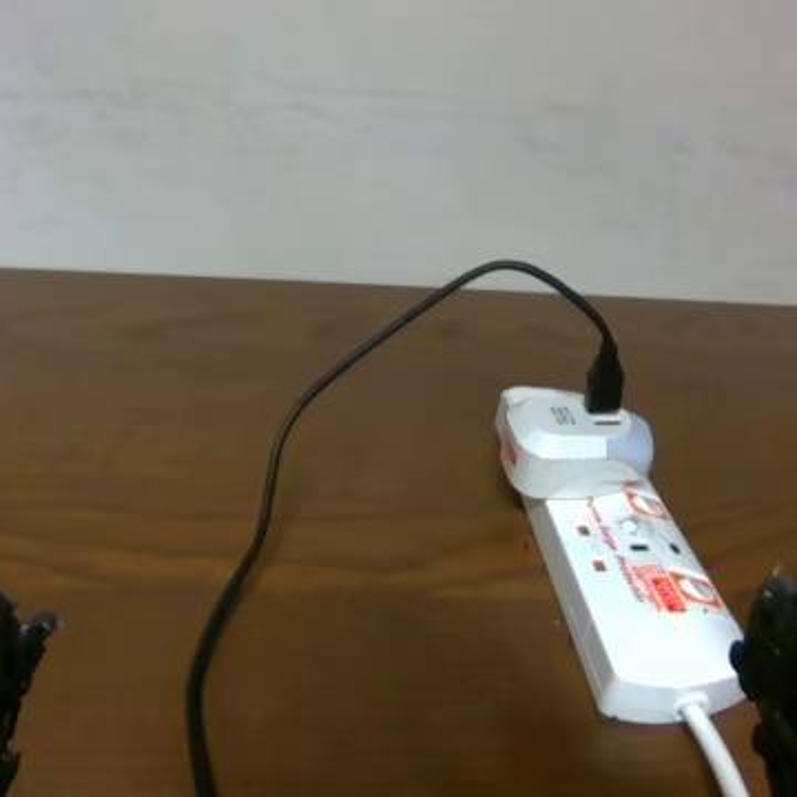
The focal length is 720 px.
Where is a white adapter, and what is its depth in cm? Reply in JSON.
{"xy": [654, 629], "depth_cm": 27.6}
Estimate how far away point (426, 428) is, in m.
0.432
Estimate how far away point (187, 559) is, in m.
0.329
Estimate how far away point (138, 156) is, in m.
0.563
